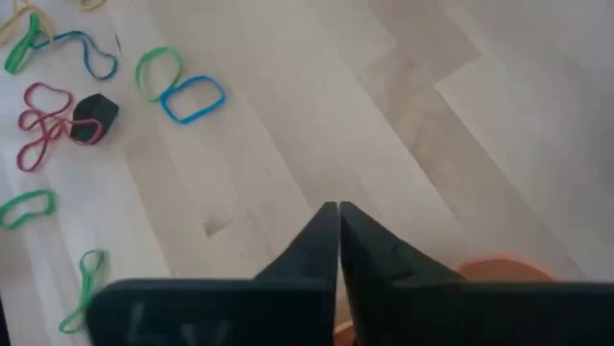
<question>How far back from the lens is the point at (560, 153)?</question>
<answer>roughly 22.7 cm</answer>
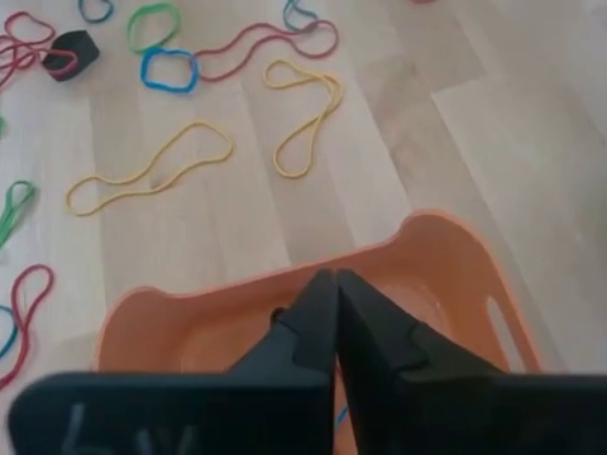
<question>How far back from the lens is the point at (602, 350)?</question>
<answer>roughly 24.7 cm</answer>
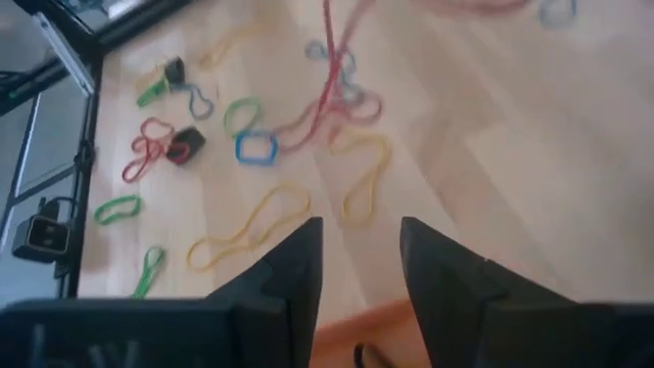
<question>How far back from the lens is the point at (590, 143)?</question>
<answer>roughly 27.5 cm</answer>
